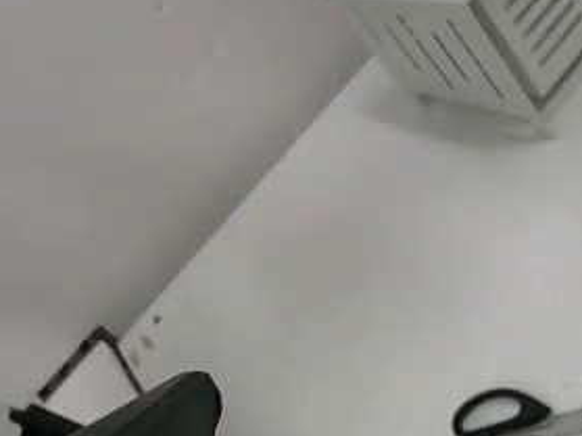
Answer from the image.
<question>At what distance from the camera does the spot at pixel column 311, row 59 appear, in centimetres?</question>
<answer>87.0 centimetres.</answer>
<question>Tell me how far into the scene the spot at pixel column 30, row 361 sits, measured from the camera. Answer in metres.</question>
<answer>0.851 metres.</answer>
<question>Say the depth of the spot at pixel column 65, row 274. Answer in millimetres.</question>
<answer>839 millimetres.</answer>
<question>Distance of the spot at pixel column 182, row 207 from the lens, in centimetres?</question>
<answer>86.2 centimetres.</answer>
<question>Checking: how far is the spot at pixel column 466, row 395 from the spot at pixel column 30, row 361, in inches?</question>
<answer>20.0 inches.</answer>
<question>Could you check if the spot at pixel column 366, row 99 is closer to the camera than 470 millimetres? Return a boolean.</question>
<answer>False</answer>
